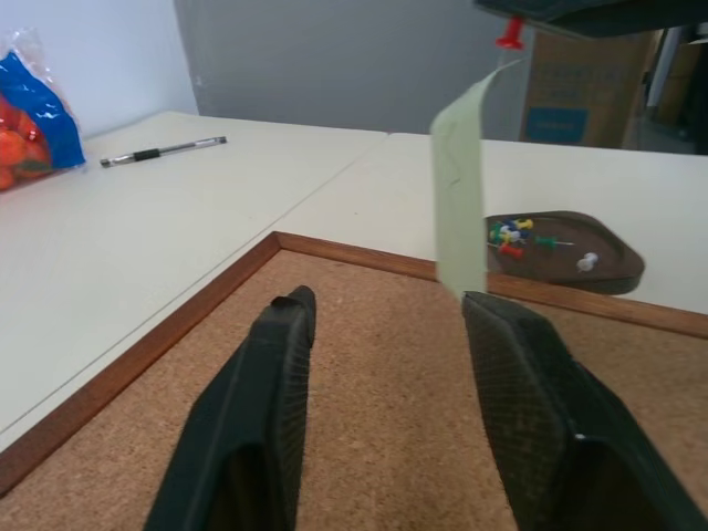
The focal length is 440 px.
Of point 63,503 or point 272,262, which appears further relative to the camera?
point 272,262

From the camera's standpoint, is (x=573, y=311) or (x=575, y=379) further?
(x=573, y=311)

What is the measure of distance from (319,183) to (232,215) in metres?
0.095

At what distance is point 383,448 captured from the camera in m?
0.166

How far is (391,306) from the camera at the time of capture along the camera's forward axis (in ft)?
0.784

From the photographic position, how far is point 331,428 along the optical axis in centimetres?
17.5

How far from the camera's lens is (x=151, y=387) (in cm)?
19.8

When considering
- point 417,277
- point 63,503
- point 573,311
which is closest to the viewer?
point 63,503

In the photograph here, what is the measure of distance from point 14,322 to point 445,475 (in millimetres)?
263

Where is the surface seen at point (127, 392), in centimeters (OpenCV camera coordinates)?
(-10.3, 5.6, 19.6)

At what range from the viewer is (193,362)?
0.692 feet

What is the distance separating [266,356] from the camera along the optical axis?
0.237 ft

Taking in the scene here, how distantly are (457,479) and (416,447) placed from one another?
1.9 centimetres

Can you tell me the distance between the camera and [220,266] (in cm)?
30.5

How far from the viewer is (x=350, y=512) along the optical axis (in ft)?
0.480

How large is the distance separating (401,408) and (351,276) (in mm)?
103

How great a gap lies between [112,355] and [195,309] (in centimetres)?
4.9

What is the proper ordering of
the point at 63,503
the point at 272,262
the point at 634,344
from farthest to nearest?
the point at 272,262 → the point at 634,344 → the point at 63,503

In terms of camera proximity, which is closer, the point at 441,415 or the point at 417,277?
the point at 441,415

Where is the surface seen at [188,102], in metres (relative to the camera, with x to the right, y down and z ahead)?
(-0.296, -0.299, 0.773)

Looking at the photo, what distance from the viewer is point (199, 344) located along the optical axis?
221 mm

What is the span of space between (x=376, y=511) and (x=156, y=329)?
0.487ft

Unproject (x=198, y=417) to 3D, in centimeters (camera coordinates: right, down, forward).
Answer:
(-2.4, 2.3, 6.6)
